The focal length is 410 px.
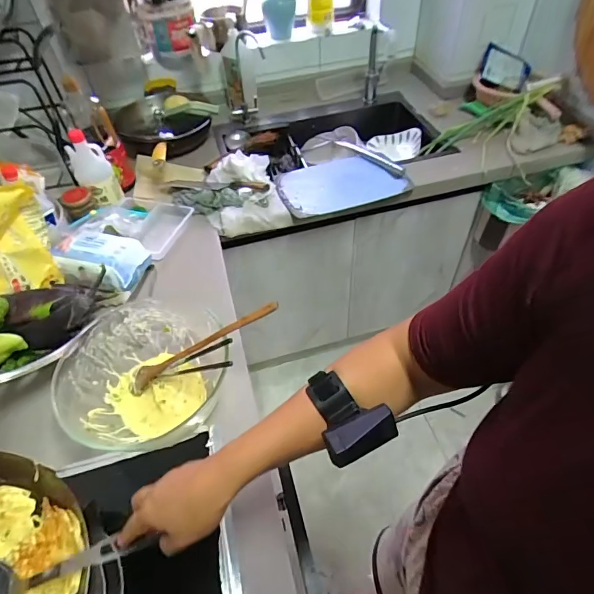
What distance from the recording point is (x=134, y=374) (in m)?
0.715

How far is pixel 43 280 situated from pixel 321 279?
2.439 ft

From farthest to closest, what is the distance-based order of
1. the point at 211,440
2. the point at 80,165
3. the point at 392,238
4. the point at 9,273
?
the point at 392,238 > the point at 80,165 > the point at 9,273 > the point at 211,440

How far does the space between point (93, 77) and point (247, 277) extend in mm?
778

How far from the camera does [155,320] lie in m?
0.731

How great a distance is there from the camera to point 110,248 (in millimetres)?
855

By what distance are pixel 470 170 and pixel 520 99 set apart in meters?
0.298

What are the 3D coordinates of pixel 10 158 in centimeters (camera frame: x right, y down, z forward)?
(-76.3, -37.0, 108.1)

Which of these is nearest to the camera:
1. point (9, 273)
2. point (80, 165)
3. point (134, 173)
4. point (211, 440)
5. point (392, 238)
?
point (211, 440)

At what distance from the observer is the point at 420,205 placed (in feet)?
3.864

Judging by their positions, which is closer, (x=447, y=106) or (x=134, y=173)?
(x=134, y=173)

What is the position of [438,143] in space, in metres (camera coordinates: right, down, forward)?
(0.416, -0.452, 1.198)

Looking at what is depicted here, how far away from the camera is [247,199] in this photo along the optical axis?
3.372 ft

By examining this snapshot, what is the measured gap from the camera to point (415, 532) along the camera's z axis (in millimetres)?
478

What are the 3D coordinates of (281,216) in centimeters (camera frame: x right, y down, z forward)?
(-3.8, -20.3, 102.3)

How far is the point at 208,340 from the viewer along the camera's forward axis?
0.659 m

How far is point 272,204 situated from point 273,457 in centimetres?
75.3

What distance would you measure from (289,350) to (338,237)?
1.646 feet

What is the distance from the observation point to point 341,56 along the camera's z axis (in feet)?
4.548

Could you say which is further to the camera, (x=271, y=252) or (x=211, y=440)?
(x=271, y=252)

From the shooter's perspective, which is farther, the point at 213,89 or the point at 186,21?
the point at 213,89

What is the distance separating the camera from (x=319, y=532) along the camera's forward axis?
1.273 metres

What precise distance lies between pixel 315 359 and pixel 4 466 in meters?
1.217
